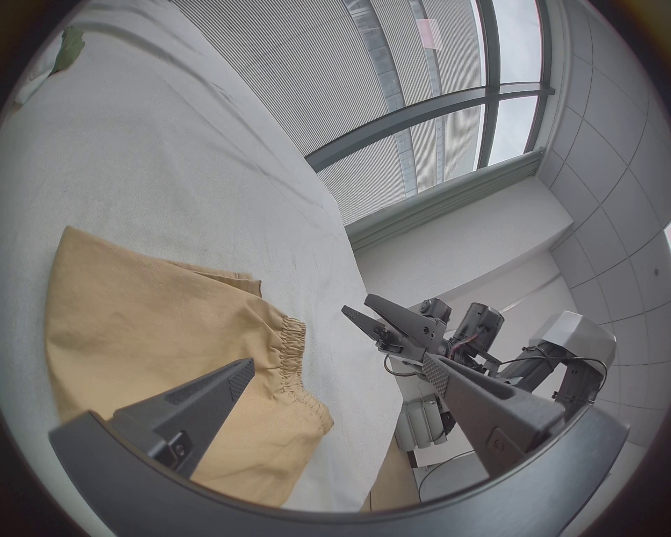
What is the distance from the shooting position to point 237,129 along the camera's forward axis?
0.343 meters

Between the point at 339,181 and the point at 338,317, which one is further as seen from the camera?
the point at 339,181

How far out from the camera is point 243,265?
0.238 metres

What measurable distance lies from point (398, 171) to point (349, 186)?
0.422m

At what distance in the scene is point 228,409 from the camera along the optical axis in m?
0.061

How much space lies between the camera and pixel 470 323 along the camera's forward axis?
0.210m

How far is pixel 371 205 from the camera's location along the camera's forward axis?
5.131ft

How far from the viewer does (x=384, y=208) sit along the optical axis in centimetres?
158.2

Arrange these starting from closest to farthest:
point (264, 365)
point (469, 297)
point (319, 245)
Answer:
point (264, 365)
point (319, 245)
point (469, 297)

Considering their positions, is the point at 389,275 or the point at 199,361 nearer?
the point at 199,361

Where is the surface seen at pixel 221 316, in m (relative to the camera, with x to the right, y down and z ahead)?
(-0.101, 0.043, 0.142)

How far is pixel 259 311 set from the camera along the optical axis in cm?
18.6

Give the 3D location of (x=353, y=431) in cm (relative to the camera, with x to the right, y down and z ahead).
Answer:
(3.6, 32.7, 28.8)

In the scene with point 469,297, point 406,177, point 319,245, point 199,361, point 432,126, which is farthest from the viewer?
point 469,297

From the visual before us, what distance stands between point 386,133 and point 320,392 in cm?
135.7

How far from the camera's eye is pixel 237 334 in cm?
15.6

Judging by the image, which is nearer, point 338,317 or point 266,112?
point 338,317

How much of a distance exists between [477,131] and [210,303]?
2.031 m

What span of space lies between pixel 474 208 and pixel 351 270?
1.754 meters

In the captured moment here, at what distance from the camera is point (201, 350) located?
4.60 inches

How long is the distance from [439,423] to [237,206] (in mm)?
2661

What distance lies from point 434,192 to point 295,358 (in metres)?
1.751

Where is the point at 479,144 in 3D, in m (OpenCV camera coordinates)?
(1.329, -1.150, 1.177)
